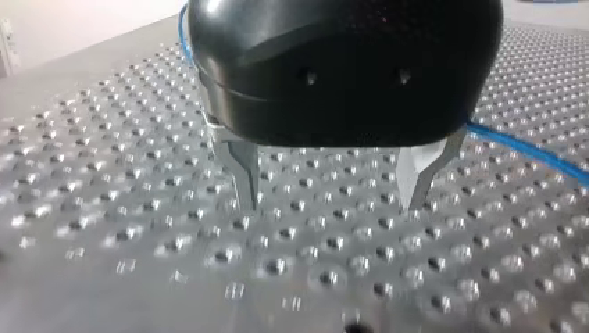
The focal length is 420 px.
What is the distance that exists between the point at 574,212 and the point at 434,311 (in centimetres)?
10.9

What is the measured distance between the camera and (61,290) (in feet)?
0.456

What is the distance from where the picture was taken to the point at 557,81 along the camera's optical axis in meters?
0.397

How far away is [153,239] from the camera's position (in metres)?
0.164

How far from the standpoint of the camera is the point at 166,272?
0.149 meters

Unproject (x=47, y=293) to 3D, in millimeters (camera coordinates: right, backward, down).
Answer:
(-82, -138, 37)

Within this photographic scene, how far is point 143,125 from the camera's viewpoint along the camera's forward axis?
0.245 m

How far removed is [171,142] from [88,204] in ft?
0.212

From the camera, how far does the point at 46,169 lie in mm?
198

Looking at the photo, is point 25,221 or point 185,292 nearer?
point 185,292

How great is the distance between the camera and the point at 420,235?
0.180m

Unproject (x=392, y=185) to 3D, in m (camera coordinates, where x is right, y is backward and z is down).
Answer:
(0.047, -0.213, 0.003)

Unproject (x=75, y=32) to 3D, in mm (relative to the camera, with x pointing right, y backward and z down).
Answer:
(-707, -1338, -466)

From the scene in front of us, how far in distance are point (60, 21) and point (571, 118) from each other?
1.464 metres

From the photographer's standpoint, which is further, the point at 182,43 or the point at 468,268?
the point at 182,43

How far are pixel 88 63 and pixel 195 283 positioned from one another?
259mm

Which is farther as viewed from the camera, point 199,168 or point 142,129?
point 142,129

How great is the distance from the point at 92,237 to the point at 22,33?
1.563 m

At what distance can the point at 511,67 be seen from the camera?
0.426 meters

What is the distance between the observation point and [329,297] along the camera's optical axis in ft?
0.480

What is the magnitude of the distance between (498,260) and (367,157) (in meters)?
0.089

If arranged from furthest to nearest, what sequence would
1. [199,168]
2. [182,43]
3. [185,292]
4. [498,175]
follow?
1. [182,43]
2. [498,175]
3. [199,168]
4. [185,292]

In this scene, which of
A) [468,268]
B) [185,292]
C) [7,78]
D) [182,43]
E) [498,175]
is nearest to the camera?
[185,292]
